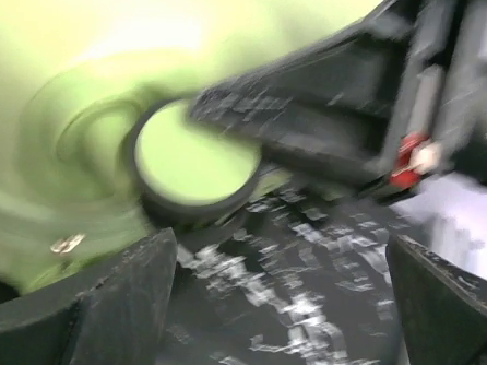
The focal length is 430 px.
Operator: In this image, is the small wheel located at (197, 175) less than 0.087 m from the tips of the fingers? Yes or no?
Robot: Yes.
